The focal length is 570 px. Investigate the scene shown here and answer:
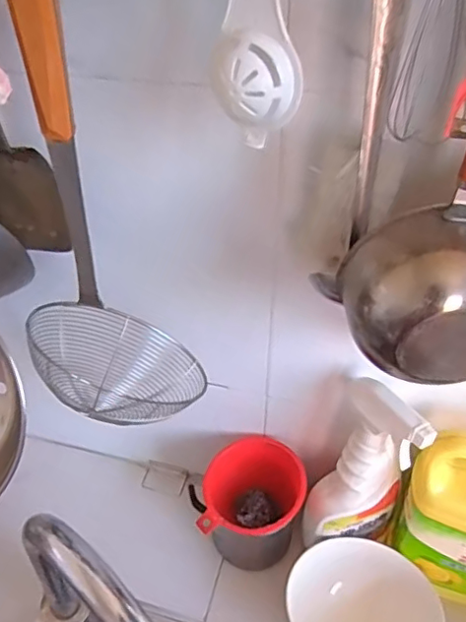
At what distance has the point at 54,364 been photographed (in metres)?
0.47

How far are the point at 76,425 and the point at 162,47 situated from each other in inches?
18.49

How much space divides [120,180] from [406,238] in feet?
0.76

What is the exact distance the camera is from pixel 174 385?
0.50 metres

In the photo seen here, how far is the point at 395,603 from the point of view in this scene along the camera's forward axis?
55.1 cm

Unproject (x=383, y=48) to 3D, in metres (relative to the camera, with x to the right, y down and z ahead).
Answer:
(0.072, -0.125, 0.286)

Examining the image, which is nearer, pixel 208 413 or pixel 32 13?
pixel 32 13

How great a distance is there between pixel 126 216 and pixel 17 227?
0.302 feet

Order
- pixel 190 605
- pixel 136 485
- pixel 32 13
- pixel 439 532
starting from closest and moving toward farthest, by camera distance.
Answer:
pixel 32 13 → pixel 439 532 → pixel 190 605 → pixel 136 485

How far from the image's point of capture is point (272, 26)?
0.30 meters

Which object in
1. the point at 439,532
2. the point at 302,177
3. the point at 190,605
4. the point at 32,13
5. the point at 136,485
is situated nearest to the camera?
the point at 32,13

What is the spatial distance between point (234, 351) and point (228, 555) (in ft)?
0.79

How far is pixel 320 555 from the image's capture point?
0.56 metres

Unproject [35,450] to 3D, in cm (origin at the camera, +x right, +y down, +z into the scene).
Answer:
(-24.4, 17.3, 68.2)

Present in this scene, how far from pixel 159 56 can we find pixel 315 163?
0.13 m

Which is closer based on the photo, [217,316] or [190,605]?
[217,316]

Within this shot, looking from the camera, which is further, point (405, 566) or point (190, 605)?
point (190, 605)

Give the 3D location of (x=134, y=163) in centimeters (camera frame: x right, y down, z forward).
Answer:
(-7.7, -11.3, 44.2)

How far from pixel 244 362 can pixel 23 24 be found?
0.34 m

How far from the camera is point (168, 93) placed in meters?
0.41

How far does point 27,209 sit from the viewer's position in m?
0.45

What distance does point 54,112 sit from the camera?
0.34m

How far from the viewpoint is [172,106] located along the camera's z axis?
0.41 meters
